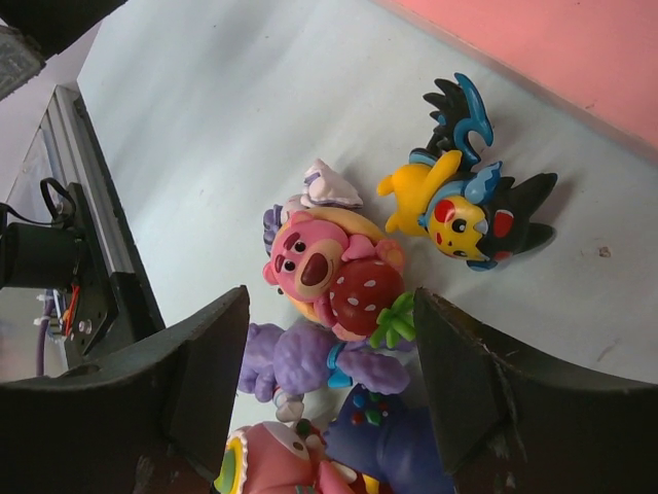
Is it a move to the right to line the TCP up with the pink toy at pixel (268, 460)? Answer yes or no.
No
What's the camera's distance to the pink toy at pixel (268, 460)? Measure in cm.
16.8 centimeters
how much left or right till im lined up with the purple rabbit at pixel (302, 359)
Measure in cm.
Left: 1.3 centimeters
